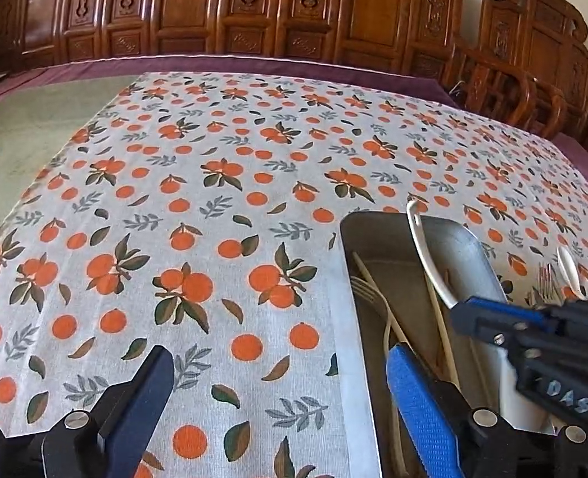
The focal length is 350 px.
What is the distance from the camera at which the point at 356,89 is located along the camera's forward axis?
25.31 inches

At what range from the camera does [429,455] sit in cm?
7.6

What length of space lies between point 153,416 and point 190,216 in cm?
24.6

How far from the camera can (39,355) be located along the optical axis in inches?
7.51

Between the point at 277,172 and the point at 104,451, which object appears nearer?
the point at 104,451

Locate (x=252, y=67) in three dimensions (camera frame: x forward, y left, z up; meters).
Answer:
(1.031, 0.130, 0.563)

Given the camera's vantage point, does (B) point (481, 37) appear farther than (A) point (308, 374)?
Yes

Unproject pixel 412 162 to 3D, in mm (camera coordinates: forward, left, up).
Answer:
(447, -162, 106)

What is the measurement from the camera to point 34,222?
0.930ft

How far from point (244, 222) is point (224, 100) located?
302 millimetres

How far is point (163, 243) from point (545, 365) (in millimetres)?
284

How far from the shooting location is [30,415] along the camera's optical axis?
158mm

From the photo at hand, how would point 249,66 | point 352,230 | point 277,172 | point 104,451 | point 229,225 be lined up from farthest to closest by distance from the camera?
1. point 249,66
2. point 277,172
3. point 229,225
4. point 352,230
5. point 104,451

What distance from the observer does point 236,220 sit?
31.8 centimetres

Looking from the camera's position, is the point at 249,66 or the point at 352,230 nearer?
the point at 352,230

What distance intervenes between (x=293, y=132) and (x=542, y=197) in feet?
1.352

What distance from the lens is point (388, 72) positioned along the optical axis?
1.200m

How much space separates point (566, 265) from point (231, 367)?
1.322ft

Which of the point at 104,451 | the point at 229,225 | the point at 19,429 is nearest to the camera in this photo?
the point at 104,451

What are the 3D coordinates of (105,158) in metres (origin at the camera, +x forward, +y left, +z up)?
(0.376, 0.232, 0.103)

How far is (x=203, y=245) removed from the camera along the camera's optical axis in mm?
290

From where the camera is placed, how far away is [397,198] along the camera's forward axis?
37.7 cm

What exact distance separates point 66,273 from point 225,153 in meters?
0.231
